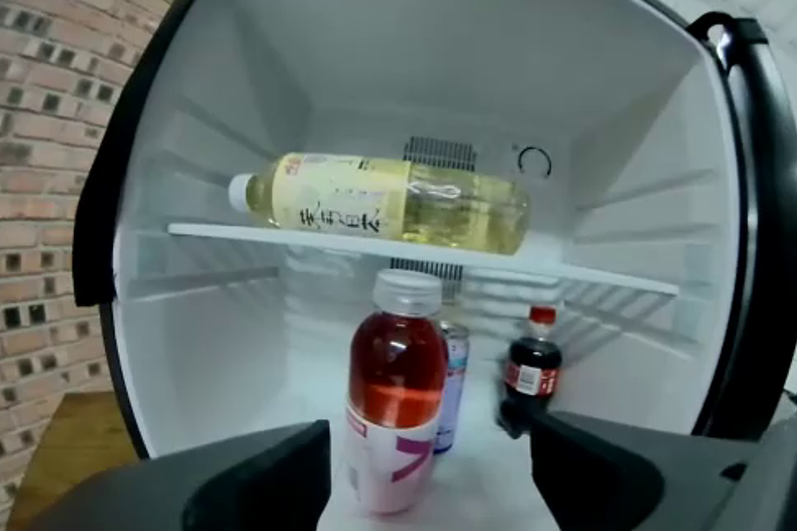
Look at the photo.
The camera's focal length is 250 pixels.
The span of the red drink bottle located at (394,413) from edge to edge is 6 cm.
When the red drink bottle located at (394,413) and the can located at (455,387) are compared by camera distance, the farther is the can.
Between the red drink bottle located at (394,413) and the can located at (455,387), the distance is 11 cm.
